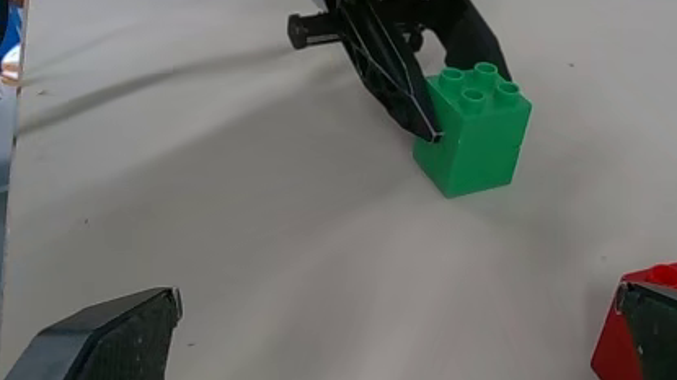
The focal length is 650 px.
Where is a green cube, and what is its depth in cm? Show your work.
Pixel: (482, 108)
Edges: (459, 195), (485, 64)
Apparent span = sqrt((485 - 459)**2 + (195 - 64)**2) = 134 px
Actual span ~ 5.3 cm
Distance from the camera = focal length * actual span / apparent span = 650 * 5.3 / 134 = 25.7 cm
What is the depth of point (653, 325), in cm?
9.6
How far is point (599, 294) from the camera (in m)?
0.222
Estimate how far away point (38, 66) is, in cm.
35.0
